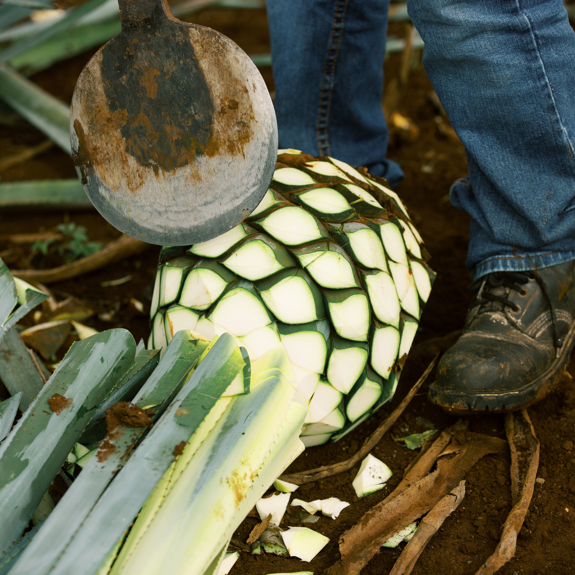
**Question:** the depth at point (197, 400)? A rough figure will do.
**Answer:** Depth: 84 cm.

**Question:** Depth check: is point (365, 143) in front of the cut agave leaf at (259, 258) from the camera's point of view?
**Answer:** no

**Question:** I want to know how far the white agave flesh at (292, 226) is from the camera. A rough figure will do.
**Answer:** Somewhere near 103 cm.

